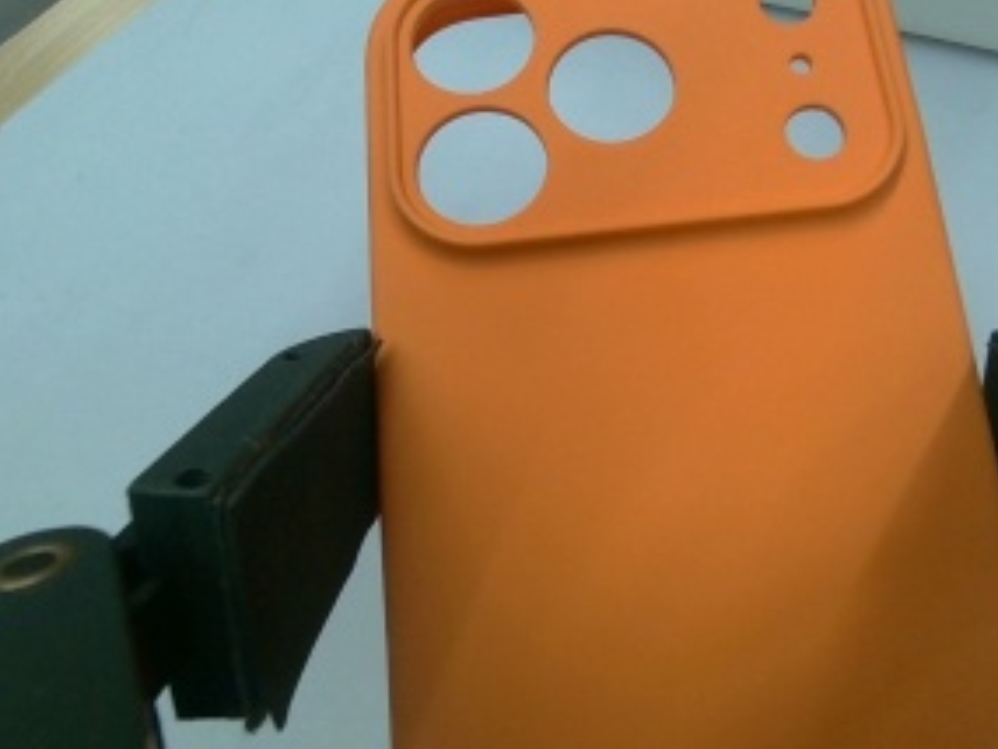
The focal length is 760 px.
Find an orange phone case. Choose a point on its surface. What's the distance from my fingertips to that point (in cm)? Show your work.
Where the fingertips would meet: at (661, 379), depth ≈ 11.4 cm
Orange phone case: at (702, 565), depth ≈ 8.1 cm
Ahead = object depth − fingertip depth = 8.1 − 11.4 = -3.3 cm
Right of the fingertips ≈ 0.2 cm
Down from the fingertips ≈ 1.8 cm
Total distance = √(ahead² + right² + down²) = √((-3.3)² + 0.2² + 1.8²) = 3.8 cm
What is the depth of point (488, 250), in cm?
8.9
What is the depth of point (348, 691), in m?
0.19
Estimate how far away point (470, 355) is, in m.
0.09
